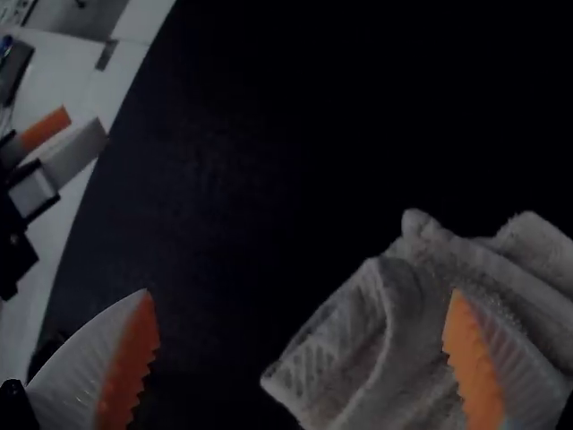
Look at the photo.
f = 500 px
> Let me know whether the point at (131, 46) is farther from the camera than 300 millimetres.
Yes.
> how far is it the point at (131, 46) to the point at (115, 253)
278 millimetres.
> Not the pixel distance, the real one: how far is the point at (153, 36) from the point at (131, 197)?
210 millimetres.
> Report the depth value at the point at (512, 413).
90 millimetres.
> Identify whichever of the point at (109, 115) and the point at (158, 253) lies farther from the camera.
The point at (109, 115).
> For the point at (153, 36) and the point at (131, 197), which is farther from the camera?
The point at (153, 36).
> The point at (115, 253) — depth?
418 millimetres.
